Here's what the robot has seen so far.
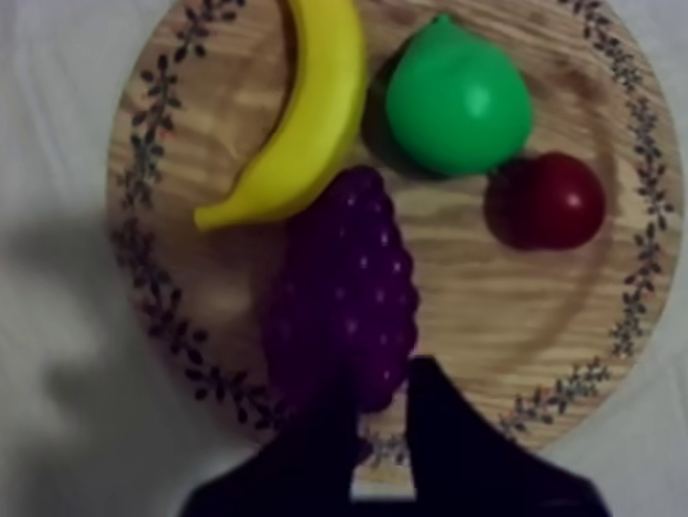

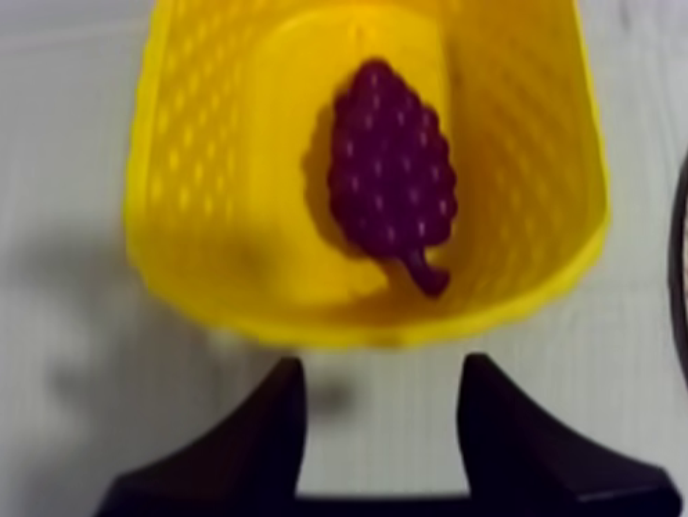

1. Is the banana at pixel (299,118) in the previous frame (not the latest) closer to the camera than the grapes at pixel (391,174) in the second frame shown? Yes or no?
yes
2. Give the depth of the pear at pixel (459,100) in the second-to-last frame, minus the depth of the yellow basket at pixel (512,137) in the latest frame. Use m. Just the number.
-0.057
